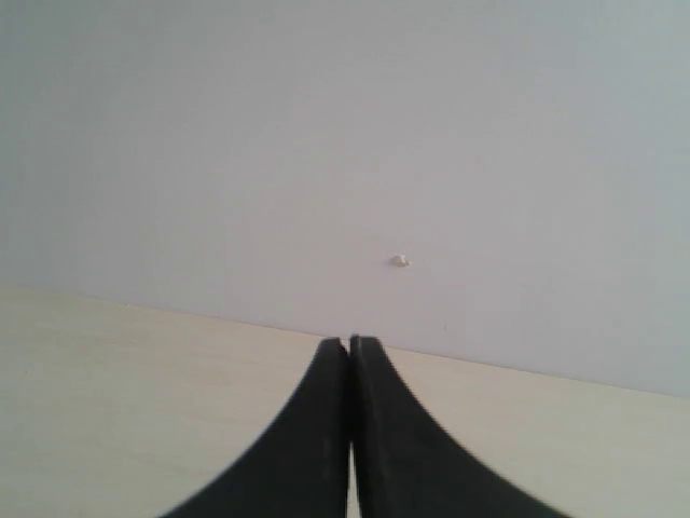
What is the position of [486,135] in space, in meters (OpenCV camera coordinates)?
(0.195, -0.135, 0.721)

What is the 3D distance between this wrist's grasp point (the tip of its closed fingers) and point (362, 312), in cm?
68.5

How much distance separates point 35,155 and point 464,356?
680 mm

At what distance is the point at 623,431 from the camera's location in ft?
2.239

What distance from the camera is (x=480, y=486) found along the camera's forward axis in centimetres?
6.4

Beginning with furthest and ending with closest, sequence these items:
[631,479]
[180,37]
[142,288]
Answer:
[142,288], [180,37], [631,479]

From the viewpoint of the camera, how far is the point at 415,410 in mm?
86

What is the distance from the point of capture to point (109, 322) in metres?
0.727

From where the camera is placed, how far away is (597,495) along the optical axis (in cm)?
54.2

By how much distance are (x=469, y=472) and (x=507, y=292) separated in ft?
2.469

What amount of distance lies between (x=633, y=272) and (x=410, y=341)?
0.335 meters

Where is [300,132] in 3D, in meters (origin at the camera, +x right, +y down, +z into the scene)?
(-0.059, -0.140, 0.725)

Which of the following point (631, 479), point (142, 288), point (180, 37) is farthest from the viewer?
point (142, 288)

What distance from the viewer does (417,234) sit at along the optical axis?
0.763 metres

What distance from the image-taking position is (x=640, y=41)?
2.236 feet

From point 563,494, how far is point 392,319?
330 millimetres

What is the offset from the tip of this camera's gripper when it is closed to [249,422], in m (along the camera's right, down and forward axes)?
(-0.100, 0.166, 0.444)

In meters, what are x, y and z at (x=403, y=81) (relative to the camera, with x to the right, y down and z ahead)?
(0.080, -0.202, 0.702)

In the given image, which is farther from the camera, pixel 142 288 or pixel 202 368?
pixel 142 288

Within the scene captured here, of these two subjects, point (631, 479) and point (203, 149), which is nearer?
point (631, 479)

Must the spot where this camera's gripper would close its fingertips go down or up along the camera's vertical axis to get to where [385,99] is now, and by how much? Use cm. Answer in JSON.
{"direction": "up", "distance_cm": 21.2}

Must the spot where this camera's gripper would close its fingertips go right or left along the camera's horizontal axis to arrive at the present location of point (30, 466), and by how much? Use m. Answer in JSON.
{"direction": "left", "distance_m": 0.262}

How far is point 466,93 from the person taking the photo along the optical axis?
0.705 m

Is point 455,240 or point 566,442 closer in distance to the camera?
point 566,442

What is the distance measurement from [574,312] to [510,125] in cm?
29.4

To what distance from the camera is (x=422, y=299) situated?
791mm

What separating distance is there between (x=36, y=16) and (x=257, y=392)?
551mm
